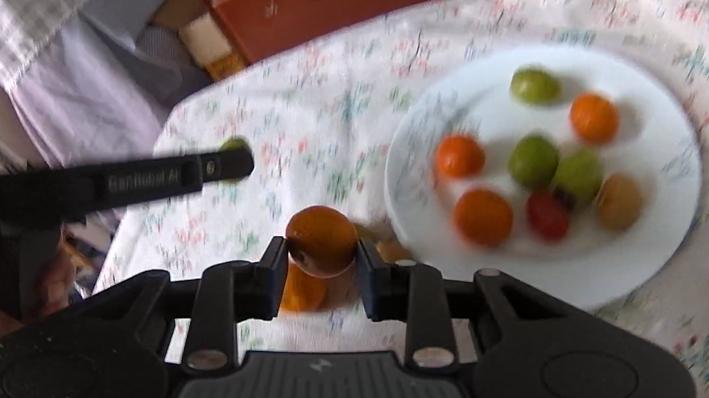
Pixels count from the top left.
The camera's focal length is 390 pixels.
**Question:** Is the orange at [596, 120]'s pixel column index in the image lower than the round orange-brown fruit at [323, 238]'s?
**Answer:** no

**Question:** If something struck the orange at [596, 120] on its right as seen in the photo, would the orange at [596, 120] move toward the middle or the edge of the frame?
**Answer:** the middle

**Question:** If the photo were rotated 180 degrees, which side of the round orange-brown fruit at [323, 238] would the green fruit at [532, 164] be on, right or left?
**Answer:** left

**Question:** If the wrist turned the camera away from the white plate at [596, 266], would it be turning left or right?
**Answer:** left

